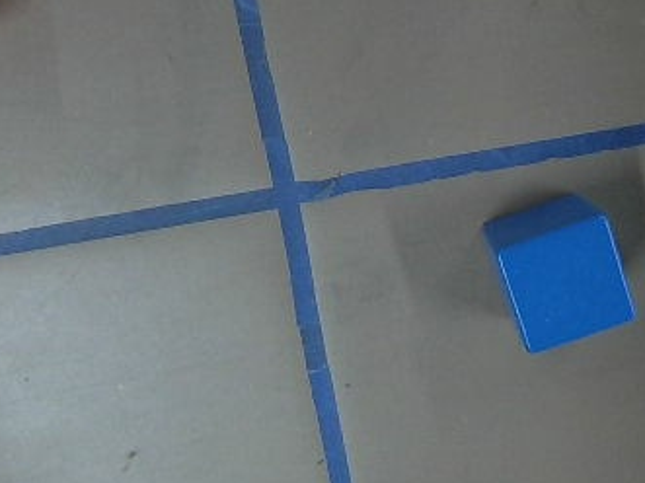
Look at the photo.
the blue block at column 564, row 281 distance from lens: 376 mm
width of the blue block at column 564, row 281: 48 mm
